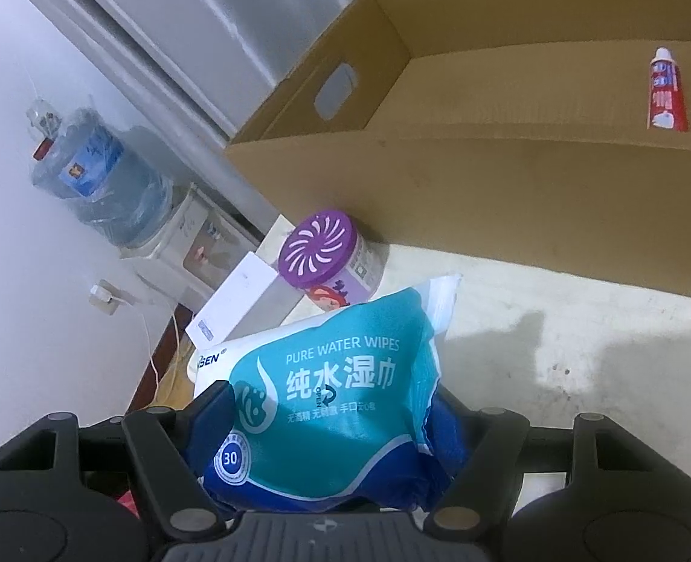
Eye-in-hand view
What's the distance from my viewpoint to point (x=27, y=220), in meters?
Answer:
1.045 m
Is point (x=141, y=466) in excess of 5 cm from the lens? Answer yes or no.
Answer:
Yes
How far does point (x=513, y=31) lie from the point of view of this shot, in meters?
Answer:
0.407 m
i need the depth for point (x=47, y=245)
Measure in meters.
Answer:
1.105 m
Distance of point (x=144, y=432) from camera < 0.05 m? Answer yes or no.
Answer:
No
